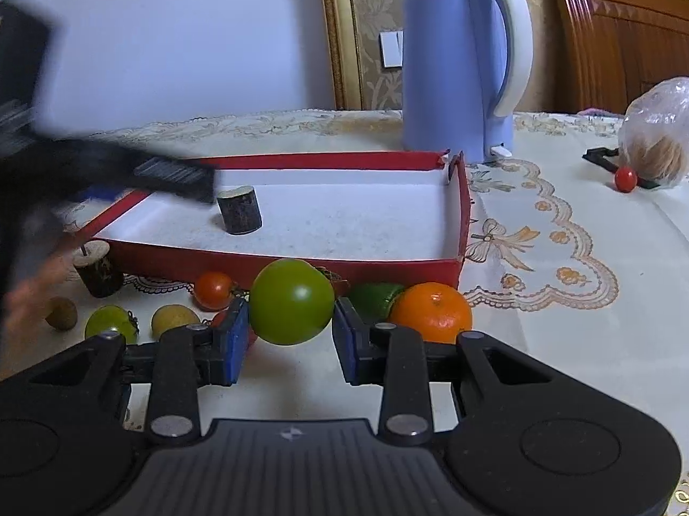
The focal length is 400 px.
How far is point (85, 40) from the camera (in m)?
1.04
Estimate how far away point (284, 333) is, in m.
0.13
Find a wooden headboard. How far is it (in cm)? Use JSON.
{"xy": [605, 16], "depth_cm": 72.9}
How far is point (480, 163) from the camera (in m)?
0.43
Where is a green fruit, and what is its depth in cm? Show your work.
Location: (293, 298)
Edges: (282, 344), (299, 259)
Size in the image = sqrt((299 - 282)^2 + (344 - 259)^2) = 87 px
Physical size: about 3.1 cm
Depth = focal length * physical size / size in the image = 400 * 3.1 / 87 = 14.3 cm
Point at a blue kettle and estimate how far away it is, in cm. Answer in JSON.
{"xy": [469, 28], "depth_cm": 37.4}
